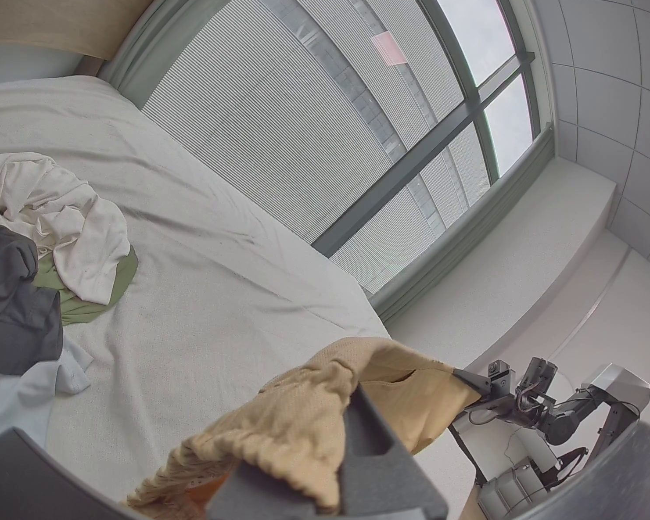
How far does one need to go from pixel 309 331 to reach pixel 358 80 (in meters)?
1.29

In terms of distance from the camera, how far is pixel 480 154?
1.53 meters

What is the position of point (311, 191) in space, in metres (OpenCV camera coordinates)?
(-0.082, -0.418, 1.348)

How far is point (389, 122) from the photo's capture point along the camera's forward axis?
1248mm

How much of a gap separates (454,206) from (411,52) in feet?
3.99

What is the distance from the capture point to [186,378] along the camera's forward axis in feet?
0.87

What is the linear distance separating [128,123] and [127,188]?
0.43 meters

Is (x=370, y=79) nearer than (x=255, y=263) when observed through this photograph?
No

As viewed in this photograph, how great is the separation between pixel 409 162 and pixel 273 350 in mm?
1431

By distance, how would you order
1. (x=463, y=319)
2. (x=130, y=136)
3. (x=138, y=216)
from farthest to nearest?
(x=463, y=319)
(x=130, y=136)
(x=138, y=216)

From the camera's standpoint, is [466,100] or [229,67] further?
[466,100]

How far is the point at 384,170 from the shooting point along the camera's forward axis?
1.44 meters

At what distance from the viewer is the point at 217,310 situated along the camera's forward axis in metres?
0.41

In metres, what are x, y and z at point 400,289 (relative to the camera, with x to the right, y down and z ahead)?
(0.647, 0.255, 1.901)

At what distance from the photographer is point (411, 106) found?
1.22 meters

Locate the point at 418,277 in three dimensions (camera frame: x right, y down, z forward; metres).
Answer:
(0.819, 0.157, 1.898)

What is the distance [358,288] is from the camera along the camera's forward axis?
158.0 centimetres

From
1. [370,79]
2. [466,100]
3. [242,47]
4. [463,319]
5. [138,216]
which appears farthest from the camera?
[463,319]

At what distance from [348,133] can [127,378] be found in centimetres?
139.4

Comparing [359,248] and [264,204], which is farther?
[359,248]

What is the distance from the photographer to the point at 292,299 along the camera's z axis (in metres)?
0.69

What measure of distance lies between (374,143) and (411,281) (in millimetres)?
1176

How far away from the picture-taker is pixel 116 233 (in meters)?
0.28
